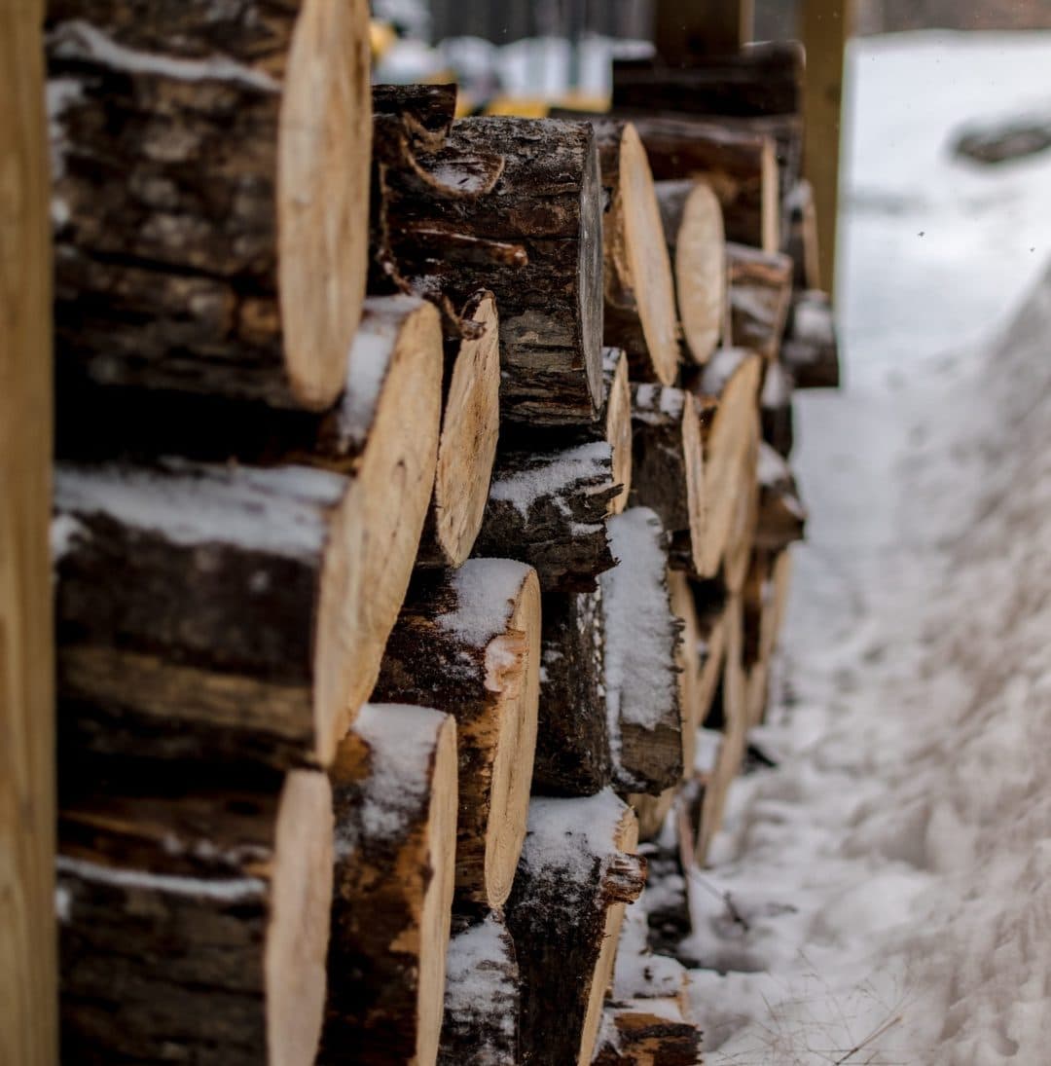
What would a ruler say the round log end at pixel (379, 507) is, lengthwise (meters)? It's about 0.223 meters long.
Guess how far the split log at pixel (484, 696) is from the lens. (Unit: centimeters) It's roughly 105.0 centimeters from the lens.
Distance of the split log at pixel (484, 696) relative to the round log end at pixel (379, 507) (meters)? Around 0.165 meters.
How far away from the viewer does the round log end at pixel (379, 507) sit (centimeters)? 92.6 centimeters.
